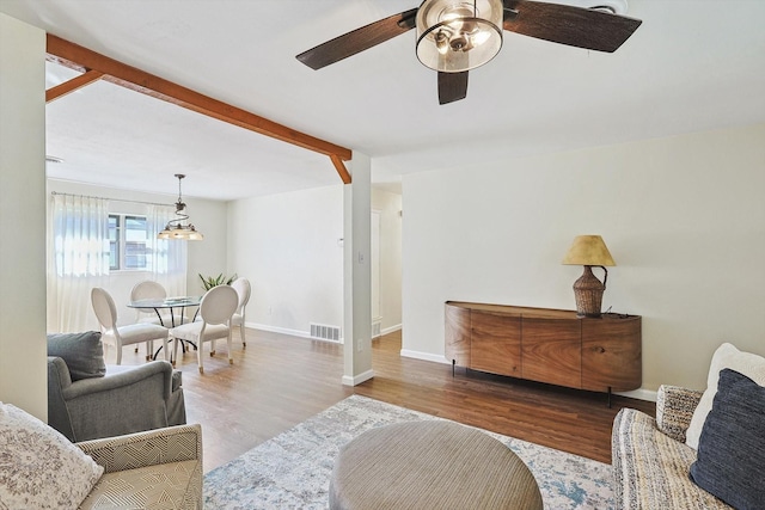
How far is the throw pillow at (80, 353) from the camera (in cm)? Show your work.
Endpoints: (47, 355), (103, 355)
Real size ≈ 32.7 cm
Apparent size = 103 − 47 = 56 px
Focal length ≈ 360 px
Distance from the camera = focal length × real size / apparent size = 360 × 32.7 / 56 = 210.2 cm
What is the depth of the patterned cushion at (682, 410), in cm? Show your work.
Endpoints: (684, 388), (667, 436)
Real size ≈ 25.1 cm
Apparent size = √((684 − 667)² + (436 − 388)²) = 51 px
Distance from the camera = focal length × real size / apparent size = 360 × 25.1 / 51 = 177.2 cm
